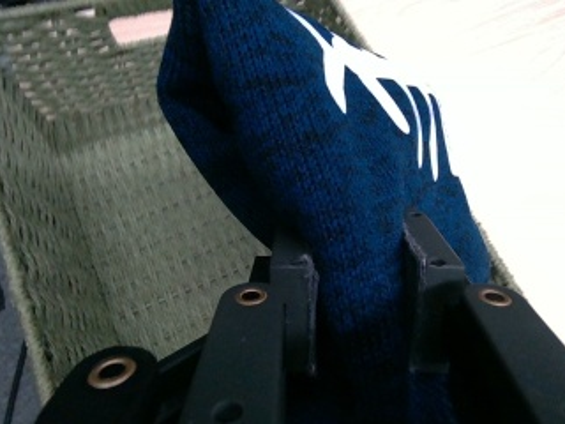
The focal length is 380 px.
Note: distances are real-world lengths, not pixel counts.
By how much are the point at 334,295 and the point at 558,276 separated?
15.17 inches

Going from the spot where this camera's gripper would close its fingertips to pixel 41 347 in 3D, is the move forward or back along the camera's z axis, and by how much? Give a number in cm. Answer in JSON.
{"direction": "forward", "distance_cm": 8.5}

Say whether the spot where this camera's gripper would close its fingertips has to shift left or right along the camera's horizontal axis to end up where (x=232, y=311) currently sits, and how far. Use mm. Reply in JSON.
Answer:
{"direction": "left", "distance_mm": 28}

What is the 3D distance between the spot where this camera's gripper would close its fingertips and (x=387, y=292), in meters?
0.031

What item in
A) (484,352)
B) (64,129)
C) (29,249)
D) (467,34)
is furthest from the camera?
(467,34)

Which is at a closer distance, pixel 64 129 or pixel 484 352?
pixel 484 352

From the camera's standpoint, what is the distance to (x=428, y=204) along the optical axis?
139 mm

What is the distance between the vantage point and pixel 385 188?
9.3 centimetres

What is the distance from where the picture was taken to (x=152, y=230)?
1.122 ft

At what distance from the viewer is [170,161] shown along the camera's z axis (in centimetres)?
36.5

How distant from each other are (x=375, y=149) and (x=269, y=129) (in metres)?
0.030

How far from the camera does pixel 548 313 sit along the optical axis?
34.6 centimetres

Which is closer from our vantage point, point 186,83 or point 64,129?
point 186,83

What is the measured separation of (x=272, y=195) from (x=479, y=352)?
52 mm

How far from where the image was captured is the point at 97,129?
0.370m

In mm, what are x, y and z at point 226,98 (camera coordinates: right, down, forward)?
(-12, -26, 88)

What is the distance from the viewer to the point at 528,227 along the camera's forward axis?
0.375m

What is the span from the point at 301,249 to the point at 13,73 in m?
0.324

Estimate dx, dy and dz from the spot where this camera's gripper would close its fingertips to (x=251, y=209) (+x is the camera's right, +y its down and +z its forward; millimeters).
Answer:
(-28, -8, 1)

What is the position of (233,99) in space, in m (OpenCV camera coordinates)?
(-0.011, -0.025, 0.087)

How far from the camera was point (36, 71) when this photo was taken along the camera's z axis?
0.314 meters

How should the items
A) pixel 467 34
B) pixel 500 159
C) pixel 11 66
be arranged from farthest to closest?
pixel 467 34
pixel 500 159
pixel 11 66

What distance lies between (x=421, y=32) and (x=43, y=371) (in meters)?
0.485

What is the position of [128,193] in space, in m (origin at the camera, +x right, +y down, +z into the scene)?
(-0.136, -0.016, 0.352)

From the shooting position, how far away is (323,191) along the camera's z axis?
0.276 ft

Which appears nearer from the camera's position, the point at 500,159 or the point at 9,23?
the point at 9,23

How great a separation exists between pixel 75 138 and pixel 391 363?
368 millimetres
